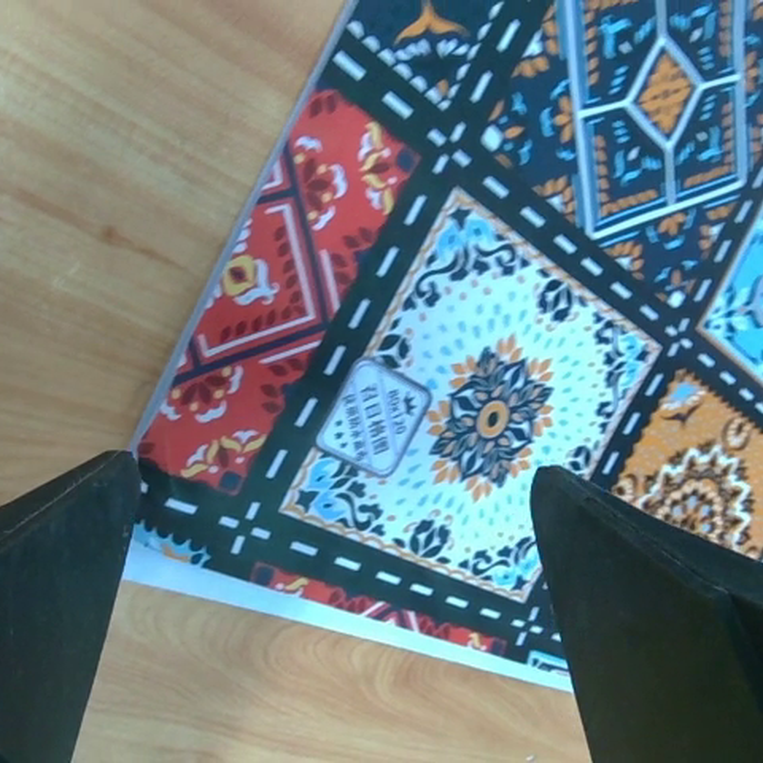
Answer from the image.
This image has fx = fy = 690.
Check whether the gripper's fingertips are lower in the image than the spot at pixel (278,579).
no
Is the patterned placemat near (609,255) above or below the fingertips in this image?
above
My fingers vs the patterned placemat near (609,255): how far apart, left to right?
right 8.9 cm
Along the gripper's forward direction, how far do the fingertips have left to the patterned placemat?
9.6 cm
